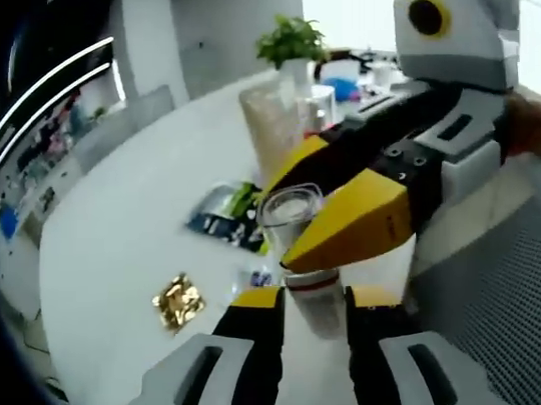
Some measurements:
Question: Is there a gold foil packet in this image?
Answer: Yep.

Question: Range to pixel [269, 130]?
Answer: ~12.2cm.

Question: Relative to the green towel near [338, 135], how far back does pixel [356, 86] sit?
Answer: I don't see a green towel.

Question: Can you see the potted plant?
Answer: Yep.

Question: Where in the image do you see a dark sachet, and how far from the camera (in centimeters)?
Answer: [222, 216], 30.8cm

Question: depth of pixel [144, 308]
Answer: ~21.8cm.

